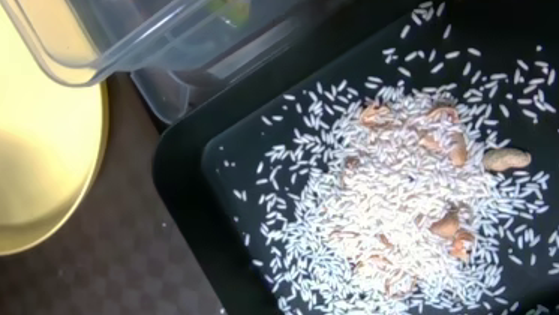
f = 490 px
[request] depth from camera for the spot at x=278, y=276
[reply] That's 27.3 cm.
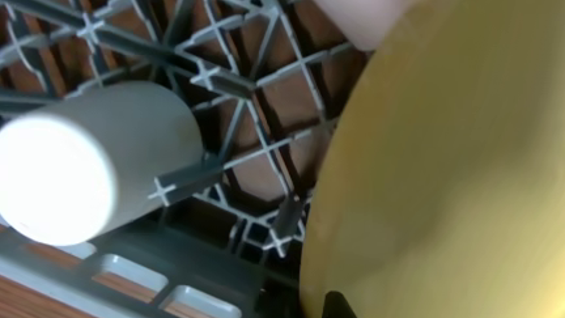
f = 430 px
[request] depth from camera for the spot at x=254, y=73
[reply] That's 25.2 cm.
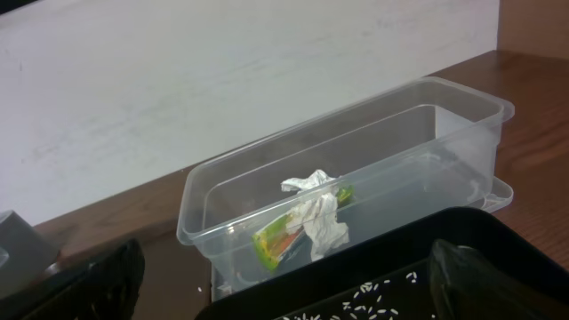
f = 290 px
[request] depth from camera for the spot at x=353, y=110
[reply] That's 35.7 cm.
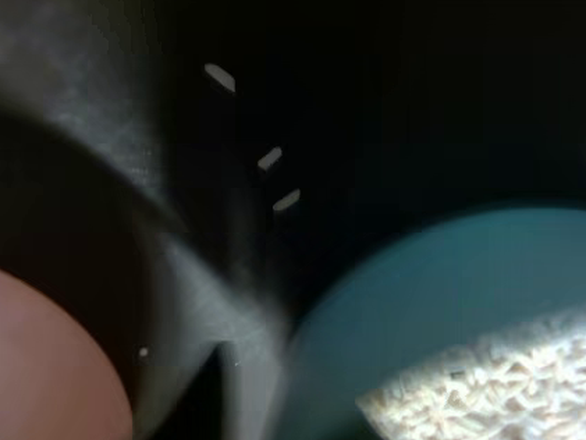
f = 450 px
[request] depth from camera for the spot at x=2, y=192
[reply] That's 9.3 cm.
